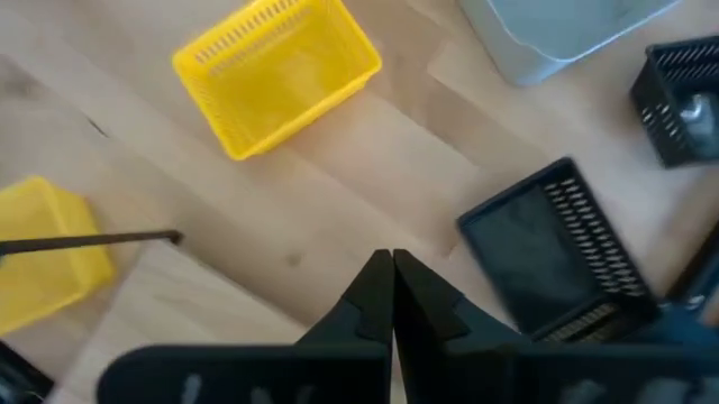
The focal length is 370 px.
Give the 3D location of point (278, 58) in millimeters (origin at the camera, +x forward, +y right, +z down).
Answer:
(360, -82, -141)

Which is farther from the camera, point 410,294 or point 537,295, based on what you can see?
point 537,295

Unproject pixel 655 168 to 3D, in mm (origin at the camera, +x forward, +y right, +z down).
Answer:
(342, 279, -31)

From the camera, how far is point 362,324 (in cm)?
6.1

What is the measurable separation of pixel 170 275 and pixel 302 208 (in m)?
0.136

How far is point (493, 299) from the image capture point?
34.8cm

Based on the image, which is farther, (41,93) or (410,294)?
(41,93)

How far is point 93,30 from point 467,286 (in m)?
0.456

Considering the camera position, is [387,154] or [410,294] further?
[387,154]

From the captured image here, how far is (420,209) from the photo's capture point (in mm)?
351

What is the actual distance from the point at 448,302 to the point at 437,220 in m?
0.287

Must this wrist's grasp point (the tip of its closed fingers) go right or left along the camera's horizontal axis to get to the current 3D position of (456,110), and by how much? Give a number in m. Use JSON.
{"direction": "right", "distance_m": 0.082}

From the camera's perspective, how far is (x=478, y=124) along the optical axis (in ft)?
1.148

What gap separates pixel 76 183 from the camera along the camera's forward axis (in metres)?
0.368

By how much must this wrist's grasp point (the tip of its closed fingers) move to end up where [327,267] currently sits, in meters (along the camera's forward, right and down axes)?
(0.246, -0.043, 0.046)

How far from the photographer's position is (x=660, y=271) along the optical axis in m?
0.340

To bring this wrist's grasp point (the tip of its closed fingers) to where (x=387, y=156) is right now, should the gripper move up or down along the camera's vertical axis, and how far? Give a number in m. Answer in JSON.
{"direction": "up", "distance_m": 0.062}

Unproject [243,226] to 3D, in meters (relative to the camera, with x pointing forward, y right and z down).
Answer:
(0.360, -0.116, 0.024)

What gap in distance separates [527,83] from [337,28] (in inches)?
7.53

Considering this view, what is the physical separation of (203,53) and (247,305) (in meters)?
0.237

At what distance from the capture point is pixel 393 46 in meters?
0.354

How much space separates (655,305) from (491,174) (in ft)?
0.579

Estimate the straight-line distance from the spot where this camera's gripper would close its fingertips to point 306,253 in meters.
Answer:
0.257

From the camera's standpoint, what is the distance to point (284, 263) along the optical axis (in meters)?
0.358

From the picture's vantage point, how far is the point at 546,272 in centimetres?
34.7
